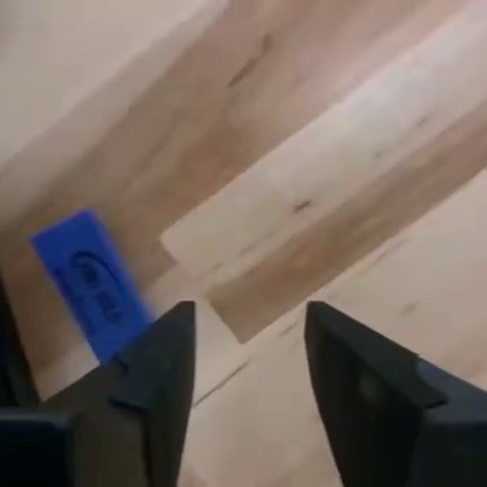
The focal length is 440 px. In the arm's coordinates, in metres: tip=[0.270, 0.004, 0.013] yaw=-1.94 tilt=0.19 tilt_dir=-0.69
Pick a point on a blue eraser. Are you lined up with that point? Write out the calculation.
Blue eraser: pixel (92, 282)
Going straight down, the gripper lands at: (244, 290)
Gap right in the image ≈ -0.047 m
Gap up in the image ≈ 0.004 m
Image right, in the arm's axes = (cos(yaw), sin(yaw)) = (cos(-1.94), sin(-1.94)) = (-0.361, -0.933)
Image up, in the arm's axes = (-sin(yaw), cos(yaw)) = (0.933, -0.361)
Move = gap right × image right + gap up × image up = -0.047 × (-0.361, -0.933) + 0.004 × (0.933, -0.361) = (0.021, 0.042) m
New position = tip + move = (0.270, 0.004) + (0.021, 0.042) = (0.291, 0.046) m
Distance to move = √(0.021² + 0.042²) = 0.047 m
Lined up (within 0.02 m)? 0.047 ≥ 0.02, so no
